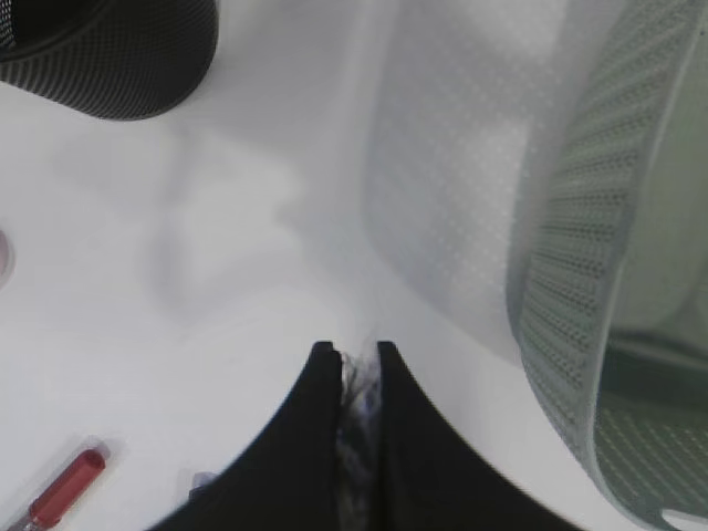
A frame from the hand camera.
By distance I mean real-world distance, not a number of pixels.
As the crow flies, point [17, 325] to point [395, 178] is 175 millimetres.
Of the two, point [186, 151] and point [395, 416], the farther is point [186, 151].
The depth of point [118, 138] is 231 millimetres.
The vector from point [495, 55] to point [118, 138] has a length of 165 millimetres.
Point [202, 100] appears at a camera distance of 231 millimetres.
